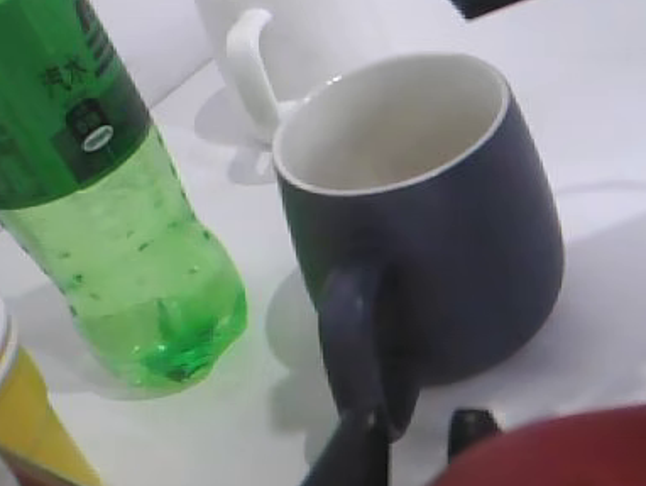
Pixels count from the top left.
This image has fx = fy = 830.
how far point x=383, y=312 from point x=183, y=329
a: 10.7 cm b: 5.1 cm
a: 10.7 cm
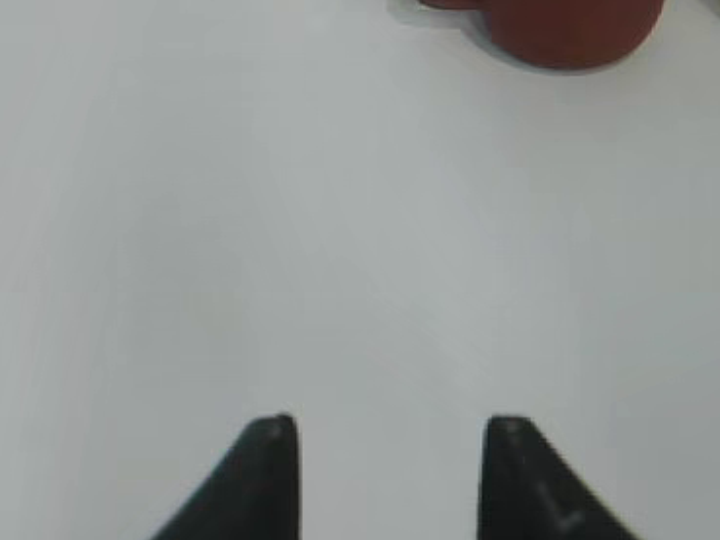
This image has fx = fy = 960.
how far point x=326, y=279 from point x=588, y=225
a: 10.9 cm b: 15.6 cm c: 7.7 cm
a: 10.9 cm
